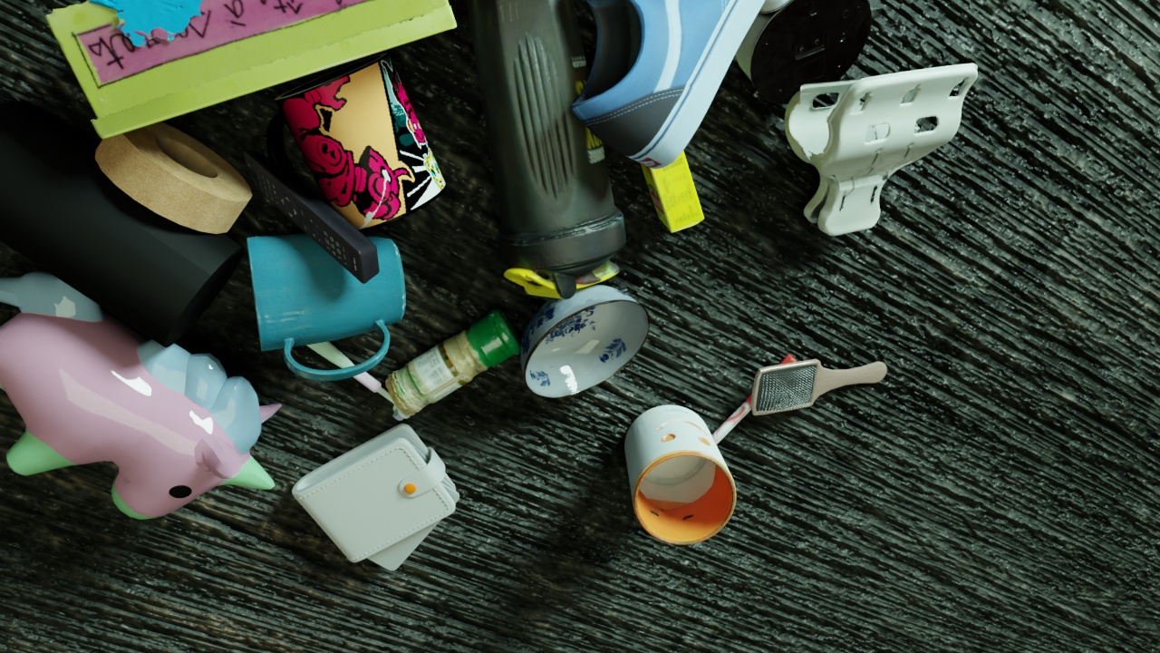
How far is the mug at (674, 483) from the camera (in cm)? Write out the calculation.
Edge pixels: (680, 406), (680, 544)
True span parallel to the image plane: about 11.8 cm
Span in the image = 544 - 406 = 138 px
Focal length: about 830 px
Depth = focal length * true span / span in the image = 830 * 11.8 / 138 = 71.0 cm
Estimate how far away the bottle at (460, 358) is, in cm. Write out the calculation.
Edge pixels: (391, 400), (511, 329)
True span parallel to the image plane: about 11.3 cm
Span in the image = sqrt((511 - 391)^2 + (400 - 329)^2) = 139 px
Depth = focal length * true span / span in the image = 830 * 11.3 / 139 = 67.5 cm
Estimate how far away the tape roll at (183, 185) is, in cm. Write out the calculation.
Edge pixels: (103, 140), (231, 226)
True span parallel to the image plane: about 10.4 cm
Span in the image = sqrt((231 - 103)^2 + (226 - 140)^2) = 154 px
Depth = focal length * true span / span in the image = 830 * 10.4 / 154 = 56.1 cm
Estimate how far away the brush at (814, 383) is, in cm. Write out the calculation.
Edge pixels: (751, 394), (886, 370)
True span parallel to the image plane: about 12.4 cm
Span in the image = sqrt((886 - 751)^2 + (394 - 370)^2) = 137 px
Depth = focal length * true span / span in the image = 830 * 12.4 / 137 = 75.1 cm
